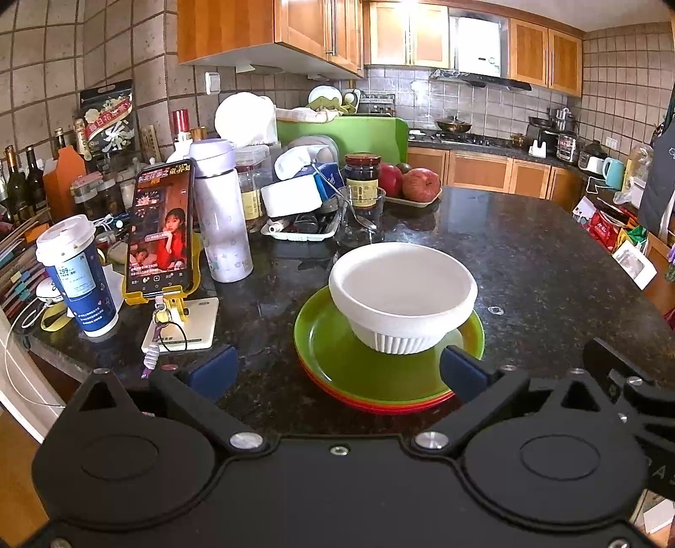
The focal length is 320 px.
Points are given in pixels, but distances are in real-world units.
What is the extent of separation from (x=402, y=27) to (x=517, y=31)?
1.078 m

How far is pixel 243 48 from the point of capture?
0.685 meters

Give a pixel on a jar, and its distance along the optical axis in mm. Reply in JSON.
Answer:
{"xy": [361, 177], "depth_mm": 524}

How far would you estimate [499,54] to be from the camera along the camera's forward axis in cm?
203.9

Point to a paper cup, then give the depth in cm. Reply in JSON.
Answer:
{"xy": [76, 269], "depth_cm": 26.3}

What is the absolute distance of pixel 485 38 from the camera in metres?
2.001

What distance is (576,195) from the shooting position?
2.290m

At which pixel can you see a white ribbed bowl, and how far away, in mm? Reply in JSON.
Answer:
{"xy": [403, 291], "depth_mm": 310}

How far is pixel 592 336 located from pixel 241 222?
1.607 ft

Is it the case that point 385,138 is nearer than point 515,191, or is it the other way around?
point 385,138

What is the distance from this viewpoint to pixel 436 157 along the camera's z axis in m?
2.466

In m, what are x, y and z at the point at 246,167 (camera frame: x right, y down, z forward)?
(-0.159, -0.178, 0.483)

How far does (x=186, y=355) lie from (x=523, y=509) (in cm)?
33.6

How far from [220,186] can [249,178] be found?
15.0cm

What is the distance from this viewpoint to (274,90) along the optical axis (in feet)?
4.787

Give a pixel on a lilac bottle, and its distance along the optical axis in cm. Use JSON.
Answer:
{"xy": [219, 210], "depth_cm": 36.9}

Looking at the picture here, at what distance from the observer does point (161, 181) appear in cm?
31.3

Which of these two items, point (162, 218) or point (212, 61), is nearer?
point (162, 218)

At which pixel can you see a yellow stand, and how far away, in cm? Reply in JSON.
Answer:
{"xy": [173, 294], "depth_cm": 27.6}

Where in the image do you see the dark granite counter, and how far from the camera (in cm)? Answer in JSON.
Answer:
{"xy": [527, 261], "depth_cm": 46.2}

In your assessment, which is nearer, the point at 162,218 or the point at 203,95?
the point at 162,218

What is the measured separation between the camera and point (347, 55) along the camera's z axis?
1.596 metres

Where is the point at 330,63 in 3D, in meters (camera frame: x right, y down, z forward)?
(-0.055, -1.004, 1.248)
